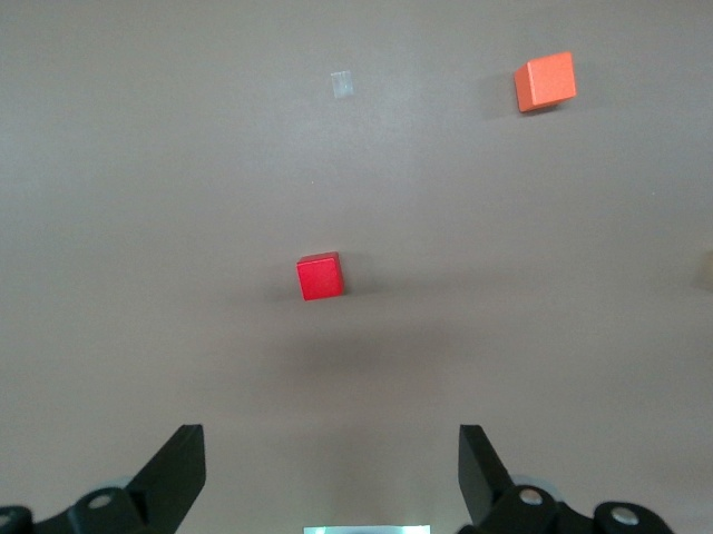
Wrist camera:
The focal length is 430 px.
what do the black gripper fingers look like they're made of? they look like black plastic or painted metal, with metal screws or pins.
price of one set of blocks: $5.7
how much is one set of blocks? $5.7
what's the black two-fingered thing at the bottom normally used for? it's a gripper, normally used for grasping and picking up objects.
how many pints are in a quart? two pints
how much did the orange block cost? i can't tell the orange block's price from the photo.
How far are the fingers' ends from the small bright-red cube near (320, 276)? 37.0cm
